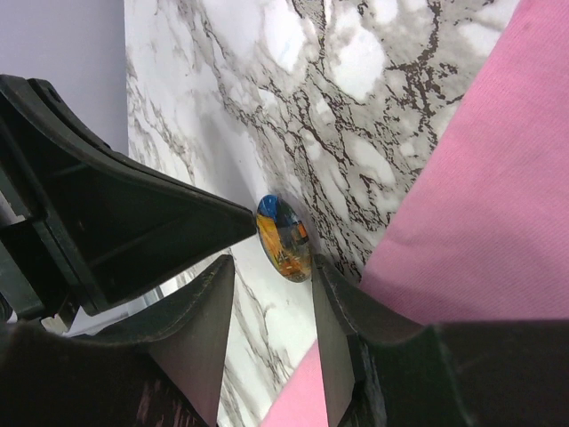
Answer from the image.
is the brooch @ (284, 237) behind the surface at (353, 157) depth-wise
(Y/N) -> Y
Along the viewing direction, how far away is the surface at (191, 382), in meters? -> 0.079 m
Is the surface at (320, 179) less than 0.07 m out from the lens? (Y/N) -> N
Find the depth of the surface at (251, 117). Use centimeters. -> 17.6 cm
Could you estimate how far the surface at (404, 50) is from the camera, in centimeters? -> 9.9 cm
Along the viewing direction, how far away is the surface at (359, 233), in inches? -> 5.1 in
